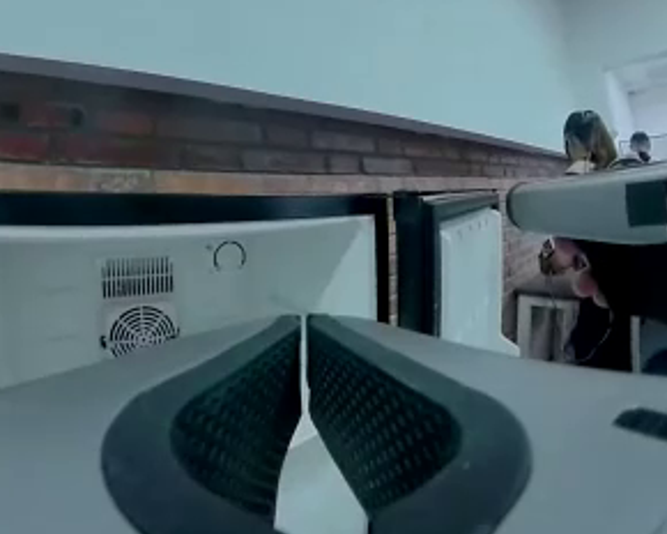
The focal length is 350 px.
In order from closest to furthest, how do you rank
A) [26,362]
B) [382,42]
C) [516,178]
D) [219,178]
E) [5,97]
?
[26,362] → [5,97] → [219,178] → [382,42] → [516,178]

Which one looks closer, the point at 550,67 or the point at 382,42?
the point at 382,42

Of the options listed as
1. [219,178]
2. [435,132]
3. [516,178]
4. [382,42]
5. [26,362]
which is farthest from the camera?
[516,178]

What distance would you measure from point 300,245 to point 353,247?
0.083 metres

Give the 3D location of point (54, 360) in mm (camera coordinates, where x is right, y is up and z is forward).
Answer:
(-315, -130, 348)

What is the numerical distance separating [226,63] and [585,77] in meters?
2.870

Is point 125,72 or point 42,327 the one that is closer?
point 42,327

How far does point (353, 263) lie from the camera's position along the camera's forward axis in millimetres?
358

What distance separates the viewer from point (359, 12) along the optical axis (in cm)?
67.0

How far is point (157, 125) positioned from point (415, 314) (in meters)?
0.541

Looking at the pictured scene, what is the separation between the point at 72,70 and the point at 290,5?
0.434m

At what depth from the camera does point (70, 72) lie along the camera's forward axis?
38.0cm

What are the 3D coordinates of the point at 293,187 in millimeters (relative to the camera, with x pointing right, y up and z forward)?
(-90, 176, 768)

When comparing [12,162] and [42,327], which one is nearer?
[42,327]

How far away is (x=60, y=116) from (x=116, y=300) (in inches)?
13.75

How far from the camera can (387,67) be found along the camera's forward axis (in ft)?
2.468

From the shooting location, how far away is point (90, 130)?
48.1 centimetres

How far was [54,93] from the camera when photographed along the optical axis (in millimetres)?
425

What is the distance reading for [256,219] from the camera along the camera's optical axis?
264 mm

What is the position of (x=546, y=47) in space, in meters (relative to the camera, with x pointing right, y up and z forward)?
(1.303, 1.187, 1.606)

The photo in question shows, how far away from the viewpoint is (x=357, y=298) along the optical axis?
14.35 inches

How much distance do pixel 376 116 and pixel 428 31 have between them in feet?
1.271

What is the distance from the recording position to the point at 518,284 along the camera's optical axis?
1659 mm
